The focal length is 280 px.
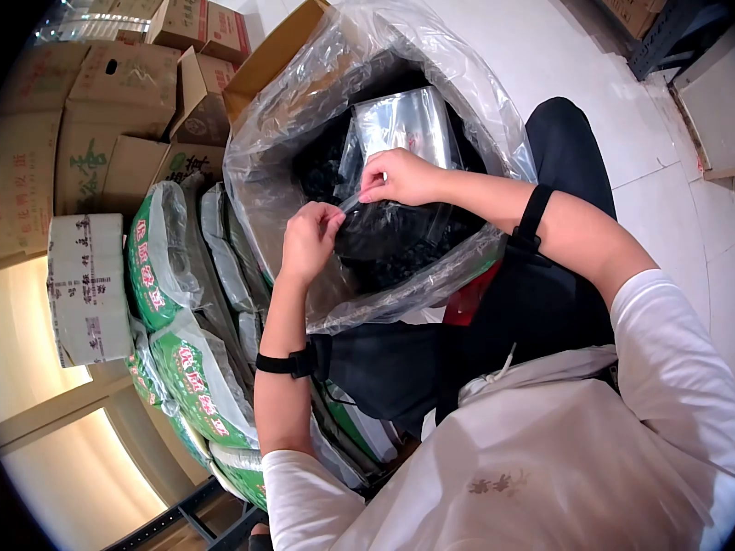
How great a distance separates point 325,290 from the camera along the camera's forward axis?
0.65 metres

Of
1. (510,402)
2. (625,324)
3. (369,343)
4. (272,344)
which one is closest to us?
(625,324)

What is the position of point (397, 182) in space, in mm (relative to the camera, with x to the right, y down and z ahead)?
(37, -120, 350)

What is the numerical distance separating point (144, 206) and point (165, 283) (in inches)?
9.08

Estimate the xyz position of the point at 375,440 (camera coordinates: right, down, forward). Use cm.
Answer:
(1.8, 61.5, 92.1)

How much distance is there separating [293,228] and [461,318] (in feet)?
1.46

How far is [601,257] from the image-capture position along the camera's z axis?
0.21 m

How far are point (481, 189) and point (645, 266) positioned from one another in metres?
0.20

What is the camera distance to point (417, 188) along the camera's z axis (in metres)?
0.34

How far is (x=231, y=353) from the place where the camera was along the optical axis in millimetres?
646

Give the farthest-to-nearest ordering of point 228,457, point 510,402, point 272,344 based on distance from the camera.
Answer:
1. point 228,457
2. point 272,344
3. point 510,402

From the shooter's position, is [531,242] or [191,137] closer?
[531,242]

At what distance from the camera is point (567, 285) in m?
0.31

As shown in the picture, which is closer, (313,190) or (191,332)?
(191,332)

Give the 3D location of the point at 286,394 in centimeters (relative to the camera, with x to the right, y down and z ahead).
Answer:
(-10.8, 15.4, 33.3)

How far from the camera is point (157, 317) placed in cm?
60.7

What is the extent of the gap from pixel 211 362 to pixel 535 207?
69.5 centimetres

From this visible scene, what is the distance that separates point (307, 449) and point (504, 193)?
1.342ft

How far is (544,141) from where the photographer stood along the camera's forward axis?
0.32 metres

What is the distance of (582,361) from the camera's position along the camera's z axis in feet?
0.93

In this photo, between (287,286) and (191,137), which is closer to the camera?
(287,286)

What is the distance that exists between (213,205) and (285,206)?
27.3 centimetres

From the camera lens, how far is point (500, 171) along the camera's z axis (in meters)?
0.33
